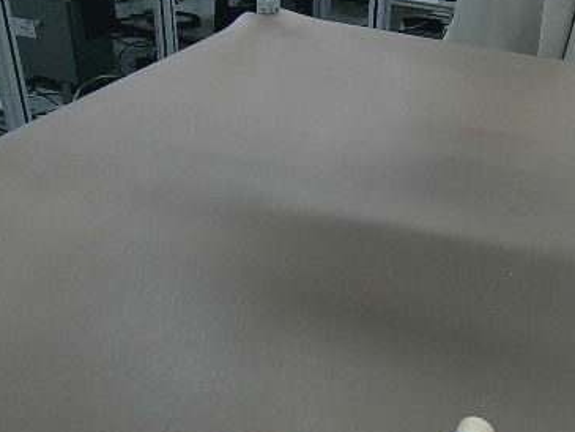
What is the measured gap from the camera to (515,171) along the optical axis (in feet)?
2.75

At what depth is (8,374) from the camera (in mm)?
538

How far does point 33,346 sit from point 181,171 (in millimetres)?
310

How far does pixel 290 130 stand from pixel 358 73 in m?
0.25

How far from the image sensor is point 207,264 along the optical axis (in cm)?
66.2

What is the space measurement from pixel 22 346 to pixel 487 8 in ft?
4.99

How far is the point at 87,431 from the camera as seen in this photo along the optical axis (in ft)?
1.60

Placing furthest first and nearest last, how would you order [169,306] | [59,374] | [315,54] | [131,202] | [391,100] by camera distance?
[315,54], [391,100], [131,202], [169,306], [59,374]

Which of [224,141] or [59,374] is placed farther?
[224,141]

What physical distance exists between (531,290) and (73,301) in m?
0.39

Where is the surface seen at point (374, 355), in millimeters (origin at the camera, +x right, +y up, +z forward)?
(66, -107, 551)

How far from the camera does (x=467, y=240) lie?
702mm

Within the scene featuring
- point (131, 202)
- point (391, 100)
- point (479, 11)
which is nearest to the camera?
point (131, 202)

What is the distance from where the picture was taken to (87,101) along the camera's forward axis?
3.270 ft

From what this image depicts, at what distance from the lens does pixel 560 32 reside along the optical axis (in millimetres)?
1664

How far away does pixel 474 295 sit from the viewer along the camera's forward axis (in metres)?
0.62

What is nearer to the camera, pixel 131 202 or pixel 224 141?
pixel 131 202

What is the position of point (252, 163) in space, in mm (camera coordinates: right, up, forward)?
(-39, 59, 845)

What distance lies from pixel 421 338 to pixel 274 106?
51.0 centimetres

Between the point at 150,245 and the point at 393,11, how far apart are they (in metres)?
1.51

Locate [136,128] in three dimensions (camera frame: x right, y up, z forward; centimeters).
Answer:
(-18.2, 10.5, 92.3)

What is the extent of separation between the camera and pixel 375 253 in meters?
0.68

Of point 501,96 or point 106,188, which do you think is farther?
point 501,96
